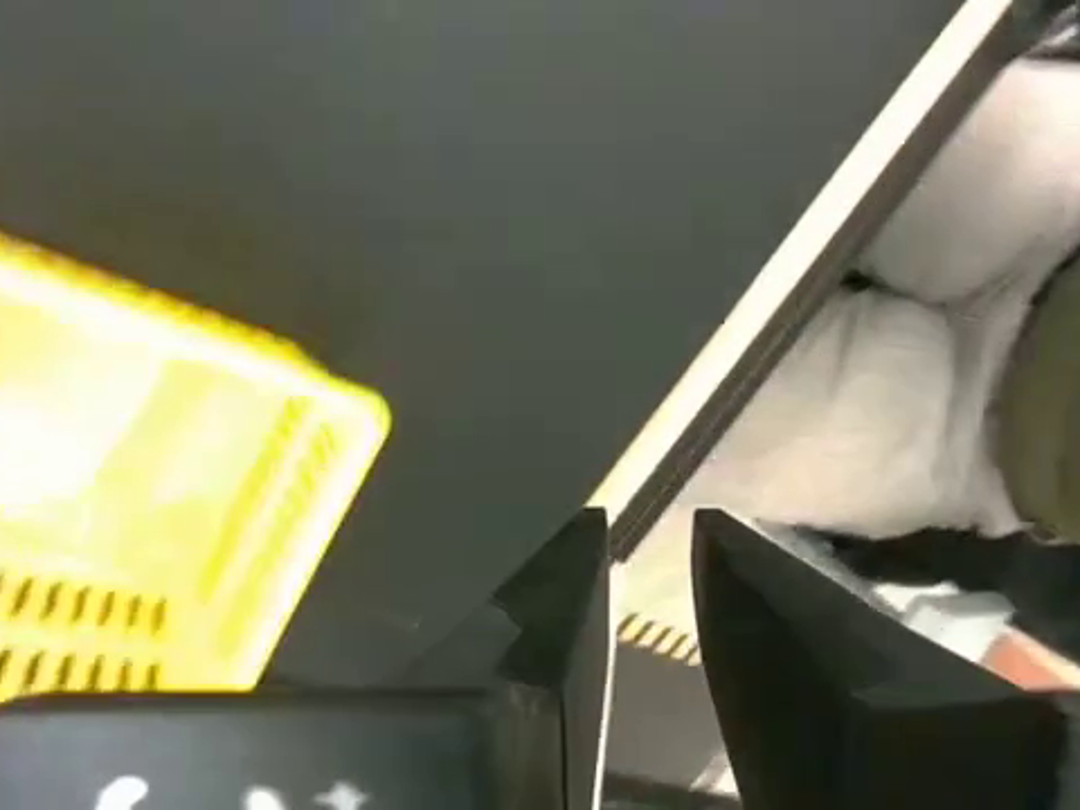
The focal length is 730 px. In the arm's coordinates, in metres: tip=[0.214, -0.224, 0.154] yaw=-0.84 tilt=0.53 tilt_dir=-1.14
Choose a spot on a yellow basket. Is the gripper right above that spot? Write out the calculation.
Yellow basket: pixel (64, 518)
Where the gripper would land: (380, 269)
Offset right in the image: about -0.103 m
Offset up in the image: about -0.061 m
Image right, in the arm's axes = (cos(yaw), sin(yaw)) = (cos(-0.84), sin(-0.84)) = (0.667, -0.745)
Image up, in the arm's axes = (-sin(yaw), cos(yaw)) = (0.745, 0.667)
Move = offset right * image right + offset up * image up = -0.103 * (0.667, -0.745) + (-0.061) * (0.745, 0.667) = (-0.114, 0.036) m
Target = tip + move = (0.214, -0.224) + (-0.114, 0.036) = (0.100, -0.188) m
Distance to move = sqrt((-0.114)^2 + 0.036^2) = 0.120 m
Lined up (within 0.02 m)? 0.120 >= 0.02, so no
